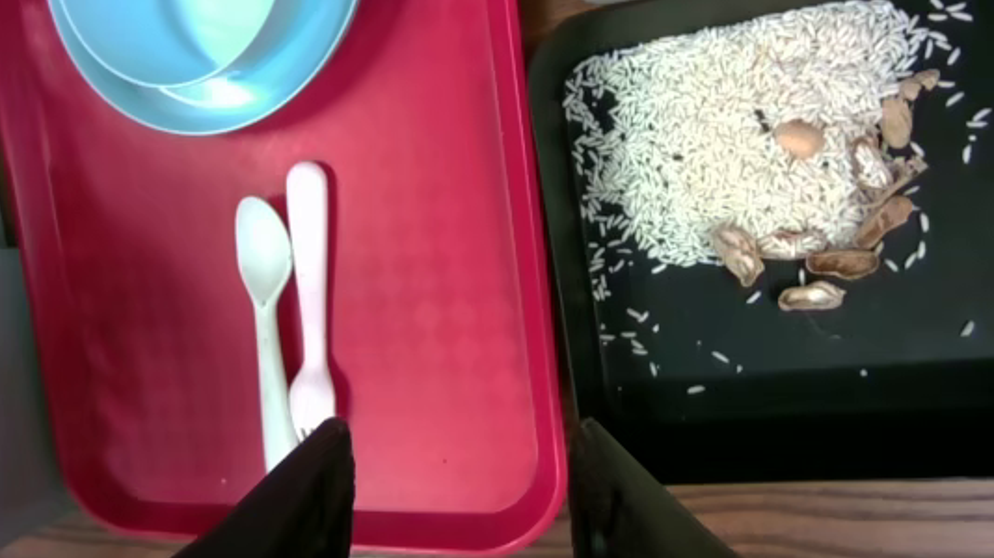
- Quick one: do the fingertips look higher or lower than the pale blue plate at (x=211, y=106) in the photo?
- In the photo, the fingertips appear lower than the pale blue plate at (x=211, y=106).
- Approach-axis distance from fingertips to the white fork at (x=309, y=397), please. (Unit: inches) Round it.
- Approx. 7 inches.
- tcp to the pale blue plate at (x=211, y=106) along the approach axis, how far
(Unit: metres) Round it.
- Around 0.24 metres forward.
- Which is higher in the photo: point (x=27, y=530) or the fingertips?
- The fingertips are higher in the photo.
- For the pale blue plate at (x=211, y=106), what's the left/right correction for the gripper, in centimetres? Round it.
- Best guess: 13 centimetres to the left.
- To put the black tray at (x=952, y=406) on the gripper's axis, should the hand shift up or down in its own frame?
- You'd move down.
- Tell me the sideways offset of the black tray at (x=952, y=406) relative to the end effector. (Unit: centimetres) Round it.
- It's 20 centimetres to the right.
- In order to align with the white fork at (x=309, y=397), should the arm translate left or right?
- left
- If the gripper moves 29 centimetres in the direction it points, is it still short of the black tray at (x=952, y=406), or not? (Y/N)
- N
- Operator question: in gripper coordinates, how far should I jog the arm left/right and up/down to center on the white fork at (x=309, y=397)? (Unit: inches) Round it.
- Go 3 inches to the left and 5 inches down.
